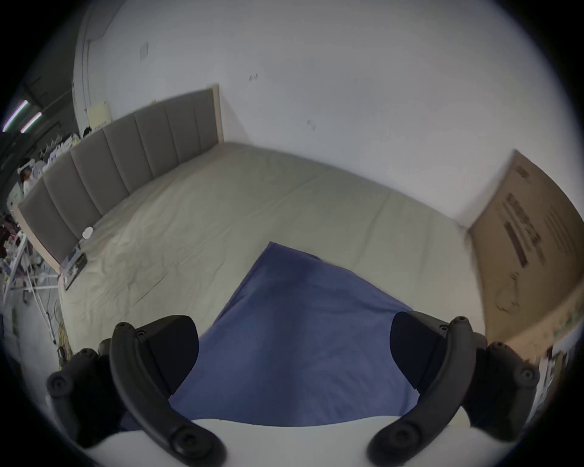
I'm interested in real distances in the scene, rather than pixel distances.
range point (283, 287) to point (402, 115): 0.722 m
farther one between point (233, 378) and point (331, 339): point (331, 339)
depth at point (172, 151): 0.664 m
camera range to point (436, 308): 0.314 m
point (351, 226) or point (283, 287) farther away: point (351, 226)
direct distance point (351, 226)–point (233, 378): 0.464 m
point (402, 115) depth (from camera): 0.469 m
